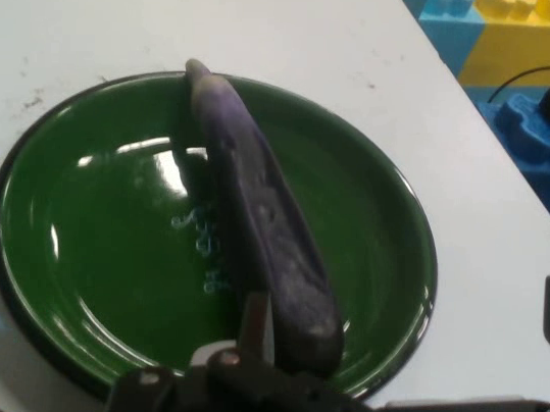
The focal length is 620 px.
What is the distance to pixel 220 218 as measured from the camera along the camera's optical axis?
0.327m

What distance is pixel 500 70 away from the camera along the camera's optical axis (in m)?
1.282

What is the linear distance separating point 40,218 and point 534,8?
121.8cm

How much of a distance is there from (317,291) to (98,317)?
0.332 ft

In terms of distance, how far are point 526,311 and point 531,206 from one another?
0.318ft

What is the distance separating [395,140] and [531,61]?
994 millimetres

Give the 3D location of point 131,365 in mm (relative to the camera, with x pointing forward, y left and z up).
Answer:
(267, 61, -68)

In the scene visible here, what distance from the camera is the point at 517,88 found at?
1286 millimetres

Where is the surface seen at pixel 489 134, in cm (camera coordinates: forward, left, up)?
(47.8, -16.7, 5.6)

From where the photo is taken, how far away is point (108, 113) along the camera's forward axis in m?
0.350

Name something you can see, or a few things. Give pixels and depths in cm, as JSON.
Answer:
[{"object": "green plate", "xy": [96, 260], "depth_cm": 30.8}]

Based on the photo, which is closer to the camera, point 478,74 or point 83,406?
point 83,406

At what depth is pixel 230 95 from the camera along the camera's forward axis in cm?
35.4

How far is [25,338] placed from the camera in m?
0.250

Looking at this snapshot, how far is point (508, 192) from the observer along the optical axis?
436 mm

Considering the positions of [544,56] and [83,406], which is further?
[544,56]

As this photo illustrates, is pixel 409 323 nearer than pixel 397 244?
Yes

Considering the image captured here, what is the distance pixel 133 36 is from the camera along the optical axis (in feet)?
1.456
